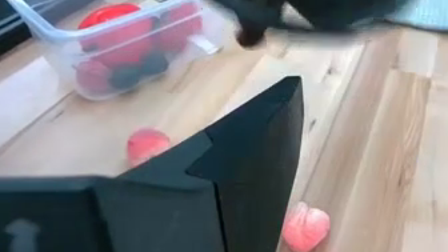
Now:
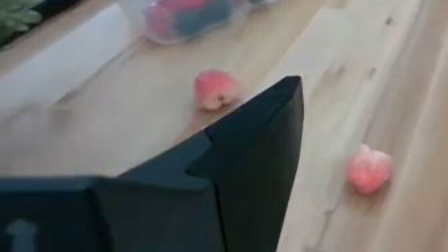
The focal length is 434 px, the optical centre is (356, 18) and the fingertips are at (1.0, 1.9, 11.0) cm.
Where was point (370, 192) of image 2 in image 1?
out of view
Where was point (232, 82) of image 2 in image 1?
[166, 140]
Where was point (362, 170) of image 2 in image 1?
[298, 229]
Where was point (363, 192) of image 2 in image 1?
out of view
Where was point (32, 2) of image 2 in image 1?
out of view
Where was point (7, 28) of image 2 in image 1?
out of view
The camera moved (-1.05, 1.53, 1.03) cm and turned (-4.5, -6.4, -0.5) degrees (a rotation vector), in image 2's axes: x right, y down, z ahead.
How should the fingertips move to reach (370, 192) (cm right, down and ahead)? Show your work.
Same point in image 1: out of view, so can't triangulate
Estimated depth ≈ 27.7 cm
Right of the camera = (x - centre x) × depth / focal length = (370 - 356) × 27.7 / 434 = 0.9 cm
Down from the camera = (y - centre y) × depth / focal length = (192 - 18) × 27.7 / 434 = 11.1 cm
From the fingertips = (right, down, depth) - fingertips = (0.9, 11.1, 27.7) - (1.0, 1.9, 11.0) = (-0.1, 9.2, 16.7) cm
Between the fingers? no
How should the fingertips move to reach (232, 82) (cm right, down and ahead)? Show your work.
Same point in image 1: (166, 140)
Lens distortion: small, but the point shifts too little to triangulate reliably
Estimated depth ≈ 33.2 cm
Right of the camera = (x - centre x) × depth / focal length = (232 - 356) × 33.2 / 434 = -9.5 cm
Down from the camera = (y - centre y) × depth / focal length = (82 - 18) × 33.2 / 434 = 4.9 cm
From the fingertips = (right, down, depth) - fingertips = (-9.5, 4.9, 33.2) - (1.0, 1.9, 11.0) = (-10.5, 3.0, 22.2) cm
Between the fingers? no
